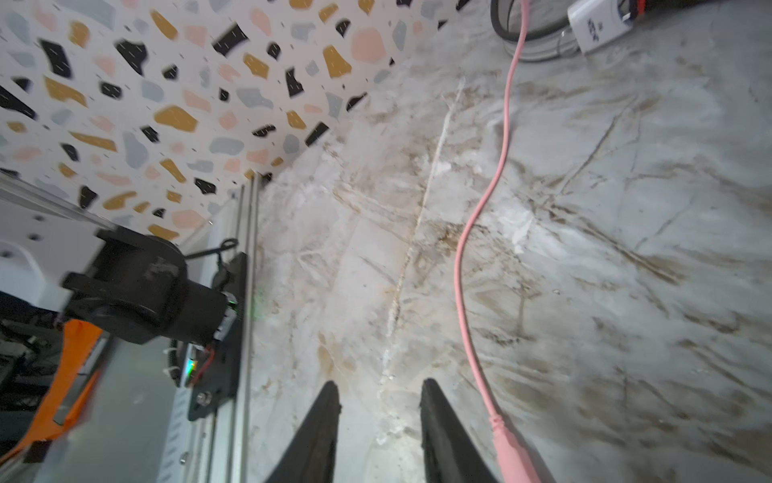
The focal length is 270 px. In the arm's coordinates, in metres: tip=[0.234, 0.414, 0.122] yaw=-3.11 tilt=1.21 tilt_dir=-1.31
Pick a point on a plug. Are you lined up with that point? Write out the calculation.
Plug: pixel (512, 452)
Going straight down, the gripper lands at: (465, 426)
Error right in the image ≈ 0.024 m
Error up in the image ≈ -0.013 m
Image right, in the arm's axes = (cos(yaw), sin(yaw)) = (cos(-3.11), sin(-3.11)) = (-1.000, -0.032)
Image up, in the arm's axes = (-sin(yaw), cos(yaw)) = (0.032, -1.000)
Move = error right · image right + error up · image up = 0.024 · (-1.000, -0.032) + (-0.013) · (0.032, -1.000) = (-0.024, 0.012) m
Goal = tip + move = (0.234, 0.414) + (-0.024, 0.012) = (0.210, 0.426) m
Distance to move = √((-0.024)² + 0.012²) = 0.027 m
Lined up (within 0.02 m)? 0.027 ≥ 0.02, so no
